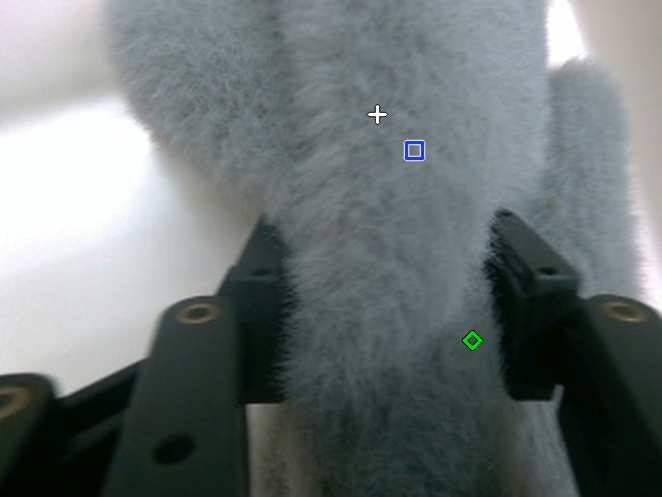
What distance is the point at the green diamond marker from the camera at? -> around 8.4 cm
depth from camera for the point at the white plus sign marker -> around 8.4 cm
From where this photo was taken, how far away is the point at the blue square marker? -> around 8.3 cm
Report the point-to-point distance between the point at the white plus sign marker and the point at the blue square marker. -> around 1.0 cm
